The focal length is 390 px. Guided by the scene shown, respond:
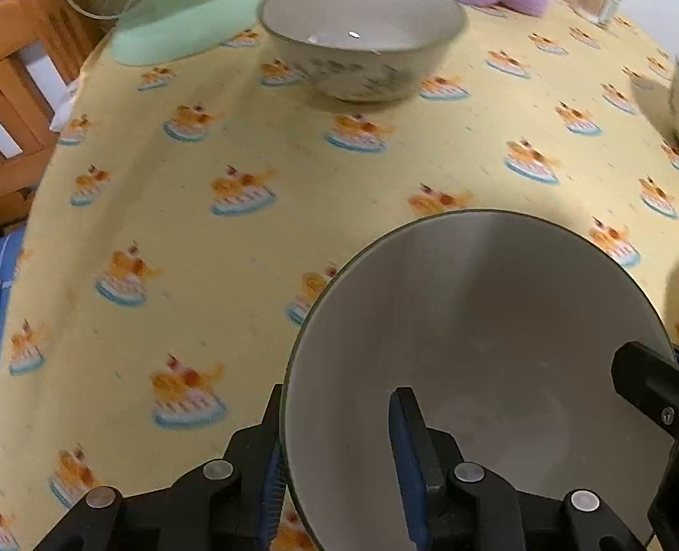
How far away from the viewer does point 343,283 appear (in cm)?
10.8

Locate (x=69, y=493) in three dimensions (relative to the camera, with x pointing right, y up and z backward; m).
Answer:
(-0.138, -0.108, -0.141)

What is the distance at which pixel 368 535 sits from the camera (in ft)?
0.288

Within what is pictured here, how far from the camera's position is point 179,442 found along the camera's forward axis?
15.7 cm

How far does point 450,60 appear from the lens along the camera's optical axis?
0.273m

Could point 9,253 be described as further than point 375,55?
Yes

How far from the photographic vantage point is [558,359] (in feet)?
0.416

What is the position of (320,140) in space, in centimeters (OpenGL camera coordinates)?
(-1.2, 8.3, -23.2)

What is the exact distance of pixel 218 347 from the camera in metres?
0.177

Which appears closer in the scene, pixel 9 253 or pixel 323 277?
pixel 323 277

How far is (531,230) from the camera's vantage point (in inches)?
4.69

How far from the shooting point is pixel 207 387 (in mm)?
169

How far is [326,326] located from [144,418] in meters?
0.118

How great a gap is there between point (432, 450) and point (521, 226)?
78 mm

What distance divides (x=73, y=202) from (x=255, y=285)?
0.490ft

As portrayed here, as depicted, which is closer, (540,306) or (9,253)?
(540,306)

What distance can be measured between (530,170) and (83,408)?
0.960ft

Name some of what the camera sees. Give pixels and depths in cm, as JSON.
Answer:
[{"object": "large grey-white bowl", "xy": [471, 360], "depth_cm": 13.8}]
